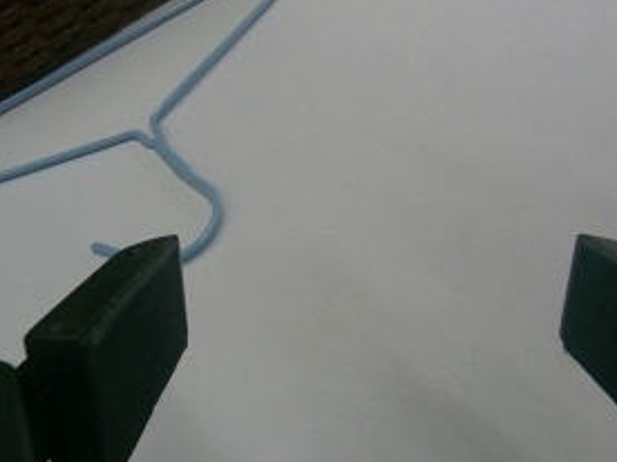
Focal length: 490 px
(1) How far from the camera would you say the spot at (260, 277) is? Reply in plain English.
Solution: Roughly 197 millimeters.
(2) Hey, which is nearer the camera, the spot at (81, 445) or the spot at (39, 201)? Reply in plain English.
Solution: The nearer one is the spot at (81, 445).
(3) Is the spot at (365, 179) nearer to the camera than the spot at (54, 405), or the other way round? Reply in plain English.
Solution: The spot at (54, 405) is closer.
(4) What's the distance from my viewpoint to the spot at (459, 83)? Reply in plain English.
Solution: 238 millimeters from the camera.
